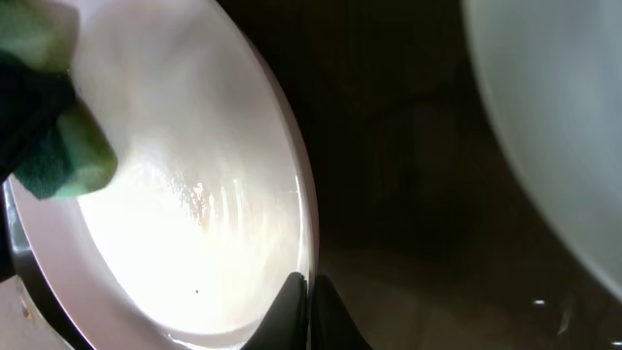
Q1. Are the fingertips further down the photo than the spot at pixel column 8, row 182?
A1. Yes.

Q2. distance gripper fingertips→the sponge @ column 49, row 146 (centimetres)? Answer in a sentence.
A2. Distance is 13.9 cm.

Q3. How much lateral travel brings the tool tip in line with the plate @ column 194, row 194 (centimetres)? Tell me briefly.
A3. Approximately 4.6 cm left.

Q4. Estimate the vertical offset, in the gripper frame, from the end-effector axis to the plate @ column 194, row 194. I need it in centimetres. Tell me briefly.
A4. 1.0 cm up in the wrist view.

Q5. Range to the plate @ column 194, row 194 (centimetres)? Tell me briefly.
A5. Maybe 12.9 cm.

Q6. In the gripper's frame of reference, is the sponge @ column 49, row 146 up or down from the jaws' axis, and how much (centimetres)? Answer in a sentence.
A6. You'd move 2.2 cm up.

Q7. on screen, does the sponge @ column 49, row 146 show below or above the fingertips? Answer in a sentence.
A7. The sponge @ column 49, row 146 appears above the fingertips in the frame.

